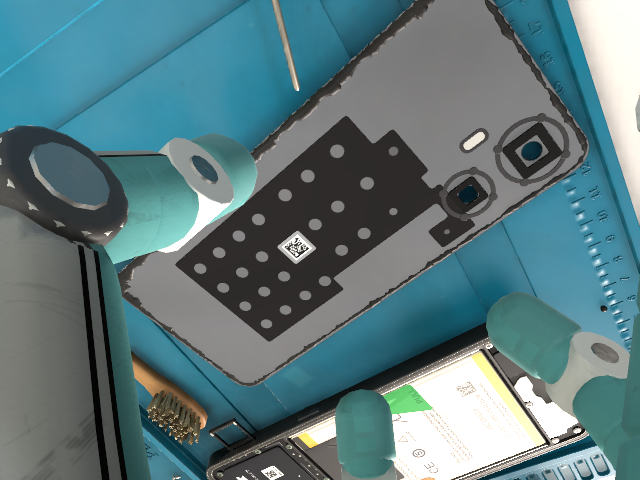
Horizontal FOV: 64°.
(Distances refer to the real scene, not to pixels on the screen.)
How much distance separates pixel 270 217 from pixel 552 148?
9.4cm

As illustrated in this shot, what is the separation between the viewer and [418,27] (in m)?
0.15

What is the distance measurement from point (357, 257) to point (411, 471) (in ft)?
0.38

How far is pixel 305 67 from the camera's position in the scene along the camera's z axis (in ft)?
0.51

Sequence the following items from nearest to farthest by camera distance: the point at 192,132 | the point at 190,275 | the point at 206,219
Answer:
the point at 206,219 < the point at 192,132 < the point at 190,275

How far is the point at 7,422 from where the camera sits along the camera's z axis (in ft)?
0.14

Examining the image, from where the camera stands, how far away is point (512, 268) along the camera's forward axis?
190 millimetres

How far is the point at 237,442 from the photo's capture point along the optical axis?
0.24 meters

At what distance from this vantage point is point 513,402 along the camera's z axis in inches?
8.41

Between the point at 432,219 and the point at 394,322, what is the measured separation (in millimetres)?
48

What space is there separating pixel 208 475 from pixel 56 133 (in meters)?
0.21

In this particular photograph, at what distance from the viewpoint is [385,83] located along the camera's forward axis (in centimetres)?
15.5

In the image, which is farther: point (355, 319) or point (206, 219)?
point (355, 319)

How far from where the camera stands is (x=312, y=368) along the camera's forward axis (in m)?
0.22

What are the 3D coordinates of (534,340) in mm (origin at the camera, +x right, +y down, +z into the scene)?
(56, 26, 134)

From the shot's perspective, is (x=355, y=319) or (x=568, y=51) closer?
(x=568, y=51)

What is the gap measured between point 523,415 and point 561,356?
0.333 feet

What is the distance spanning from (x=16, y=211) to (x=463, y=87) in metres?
0.13

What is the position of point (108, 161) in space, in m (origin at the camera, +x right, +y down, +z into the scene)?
(-0.031, -0.012, 0.076)

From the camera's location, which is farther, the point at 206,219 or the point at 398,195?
the point at 398,195

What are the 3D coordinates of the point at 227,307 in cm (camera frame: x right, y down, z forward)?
(-3.6, 2.6, 19.9)

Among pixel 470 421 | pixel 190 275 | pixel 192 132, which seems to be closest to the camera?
pixel 192 132

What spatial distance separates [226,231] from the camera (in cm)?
18.2
